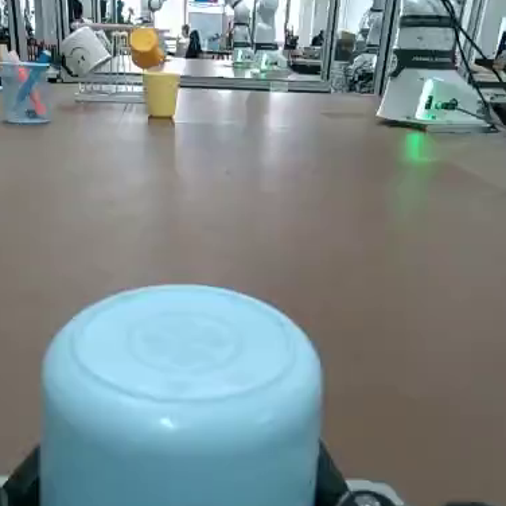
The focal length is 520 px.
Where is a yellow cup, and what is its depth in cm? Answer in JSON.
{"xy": [160, 84], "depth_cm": 102.1}
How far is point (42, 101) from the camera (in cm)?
92.9
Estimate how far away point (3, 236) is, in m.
0.397
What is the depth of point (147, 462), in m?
0.086
